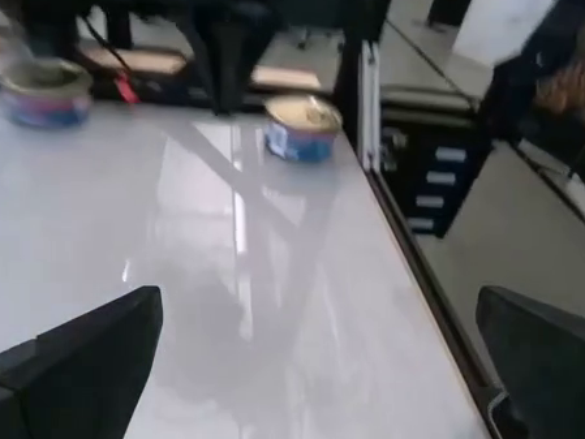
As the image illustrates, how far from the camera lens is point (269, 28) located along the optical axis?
0.867ft

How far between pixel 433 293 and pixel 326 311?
0.321ft

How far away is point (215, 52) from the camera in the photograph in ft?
0.923

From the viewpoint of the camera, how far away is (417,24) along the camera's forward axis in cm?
445.3

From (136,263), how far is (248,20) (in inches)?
7.48

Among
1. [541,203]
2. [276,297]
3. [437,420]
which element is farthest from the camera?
[541,203]

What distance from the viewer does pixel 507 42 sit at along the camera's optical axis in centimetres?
363.4

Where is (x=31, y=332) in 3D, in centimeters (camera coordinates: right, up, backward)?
(-16.4, -7.1, -25.8)

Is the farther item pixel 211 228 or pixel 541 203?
pixel 541 203

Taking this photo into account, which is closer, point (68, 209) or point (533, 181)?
point (68, 209)

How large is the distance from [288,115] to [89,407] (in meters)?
0.425

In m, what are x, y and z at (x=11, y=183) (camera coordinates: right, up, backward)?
(-0.247, 0.032, -0.363)

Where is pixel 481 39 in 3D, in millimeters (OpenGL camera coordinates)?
(1625, 1547, -3681)

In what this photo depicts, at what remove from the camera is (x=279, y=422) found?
243 millimetres

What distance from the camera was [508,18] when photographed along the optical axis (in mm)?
3543

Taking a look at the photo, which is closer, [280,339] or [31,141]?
[280,339]

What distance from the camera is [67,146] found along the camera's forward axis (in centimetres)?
42.1

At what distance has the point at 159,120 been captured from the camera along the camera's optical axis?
494mm

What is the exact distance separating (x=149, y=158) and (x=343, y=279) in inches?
9.25

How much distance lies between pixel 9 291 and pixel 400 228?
328 mm

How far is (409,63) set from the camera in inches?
137.48

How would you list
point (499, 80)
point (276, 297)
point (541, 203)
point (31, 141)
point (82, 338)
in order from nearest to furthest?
point (82, 338)
point (276, 297)
point (31, 141)
point (499, 80)
point (541, 203)

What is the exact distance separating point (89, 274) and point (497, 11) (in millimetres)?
4115
